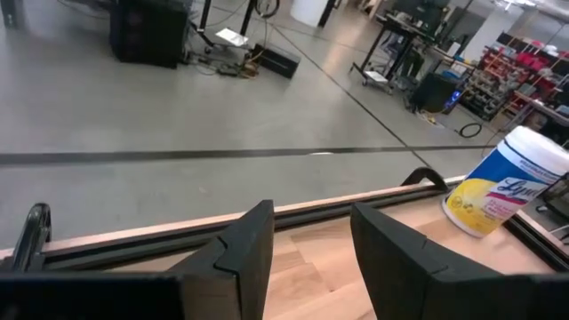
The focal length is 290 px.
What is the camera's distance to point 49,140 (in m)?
1.29

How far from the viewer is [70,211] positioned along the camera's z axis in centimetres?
108.1

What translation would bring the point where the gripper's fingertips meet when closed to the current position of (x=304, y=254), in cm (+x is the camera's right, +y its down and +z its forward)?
(0.9, 8.2, 20.9)

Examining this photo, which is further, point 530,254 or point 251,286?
point 530,254

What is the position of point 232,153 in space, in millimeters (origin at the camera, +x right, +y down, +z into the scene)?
(-318, -58, 1693)

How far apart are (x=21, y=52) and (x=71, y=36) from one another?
1.411 ft

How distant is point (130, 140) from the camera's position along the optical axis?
4.820 ft

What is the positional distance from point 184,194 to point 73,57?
1.34 m

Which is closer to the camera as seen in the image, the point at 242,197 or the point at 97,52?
the point at 242,197

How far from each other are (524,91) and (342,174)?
3367 millimetres

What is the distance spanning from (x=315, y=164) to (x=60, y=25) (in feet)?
6.97

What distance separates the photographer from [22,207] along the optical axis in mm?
1027

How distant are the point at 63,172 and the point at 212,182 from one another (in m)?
0.62

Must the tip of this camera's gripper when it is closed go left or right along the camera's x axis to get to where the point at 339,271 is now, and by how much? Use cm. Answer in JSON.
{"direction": "right", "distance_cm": 4.8}

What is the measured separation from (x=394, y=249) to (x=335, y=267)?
0.27m

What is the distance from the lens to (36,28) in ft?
6.39

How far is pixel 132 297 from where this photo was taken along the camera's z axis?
36 mm

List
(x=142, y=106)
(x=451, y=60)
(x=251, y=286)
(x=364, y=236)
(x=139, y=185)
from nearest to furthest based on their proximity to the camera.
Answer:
(x=251, y=286), (x=364, y=236), (x=139, y=185), (x=142, y=106), (x=451, y=60)

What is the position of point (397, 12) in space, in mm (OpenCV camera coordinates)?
(1241, -1681, 3193)

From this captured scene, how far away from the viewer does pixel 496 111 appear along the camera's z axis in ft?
12.82

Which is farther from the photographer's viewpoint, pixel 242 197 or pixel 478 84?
pixel 478 84

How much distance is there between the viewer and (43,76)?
1.59 metres

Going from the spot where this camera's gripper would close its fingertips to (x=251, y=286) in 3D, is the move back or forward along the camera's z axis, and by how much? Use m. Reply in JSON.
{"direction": "back", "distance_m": 0.041}

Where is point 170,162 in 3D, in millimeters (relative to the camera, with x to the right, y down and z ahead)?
(-591, -5, 1459)

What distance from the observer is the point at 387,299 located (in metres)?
0.08

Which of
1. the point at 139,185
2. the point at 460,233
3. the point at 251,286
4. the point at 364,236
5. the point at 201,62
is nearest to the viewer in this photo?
the point at 251,286

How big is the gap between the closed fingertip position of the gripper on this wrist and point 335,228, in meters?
0.27
